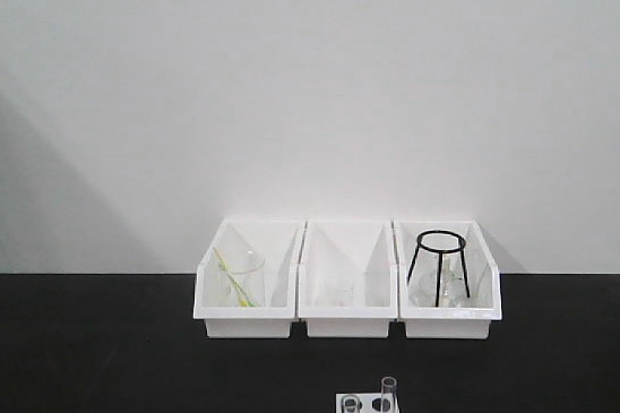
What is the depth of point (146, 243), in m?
1.068
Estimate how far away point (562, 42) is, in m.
0.922
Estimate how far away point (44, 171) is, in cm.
100.9
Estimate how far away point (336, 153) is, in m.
0.996
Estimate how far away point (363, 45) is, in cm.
91.5
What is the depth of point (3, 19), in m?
0.894
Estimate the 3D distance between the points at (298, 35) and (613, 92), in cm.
54.3
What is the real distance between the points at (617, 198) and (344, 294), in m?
0.535
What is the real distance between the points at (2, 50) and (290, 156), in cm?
49.9
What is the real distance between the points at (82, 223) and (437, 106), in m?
0.696
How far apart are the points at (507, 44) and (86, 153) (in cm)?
75.8
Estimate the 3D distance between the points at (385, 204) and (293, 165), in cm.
18.3
